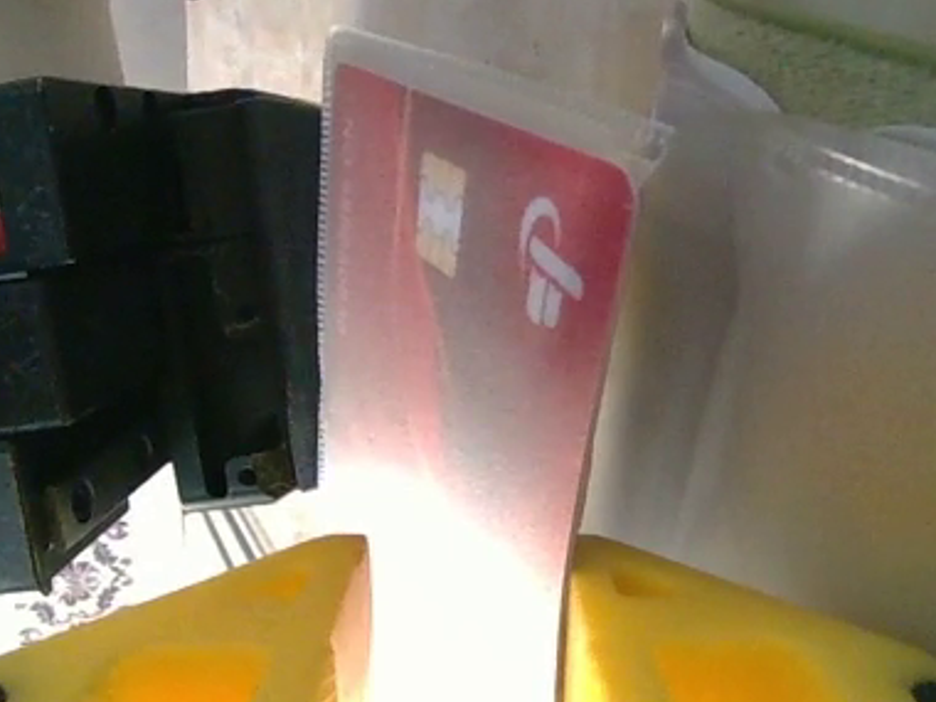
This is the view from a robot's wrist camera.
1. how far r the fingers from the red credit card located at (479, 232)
0.037 m from the fingertips.
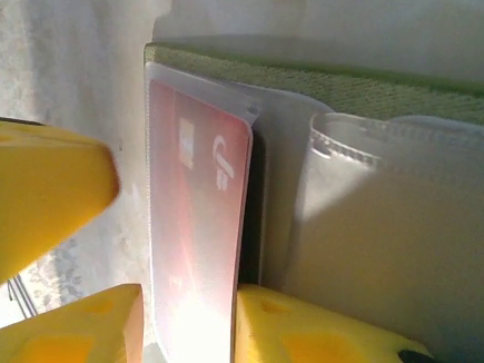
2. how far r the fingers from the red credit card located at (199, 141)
0.036 m from the fingertips.
